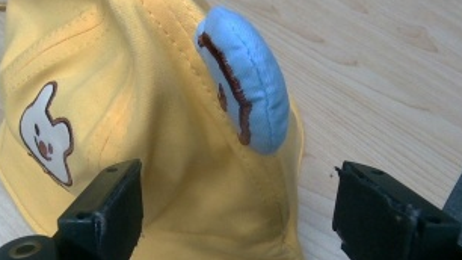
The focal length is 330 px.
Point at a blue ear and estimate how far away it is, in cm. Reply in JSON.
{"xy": [231, 47], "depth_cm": 8.1}
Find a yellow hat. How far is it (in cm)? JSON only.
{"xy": [141, 79], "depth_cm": 11.0}
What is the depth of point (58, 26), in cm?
14.3
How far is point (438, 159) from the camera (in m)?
0.240
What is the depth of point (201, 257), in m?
0.184
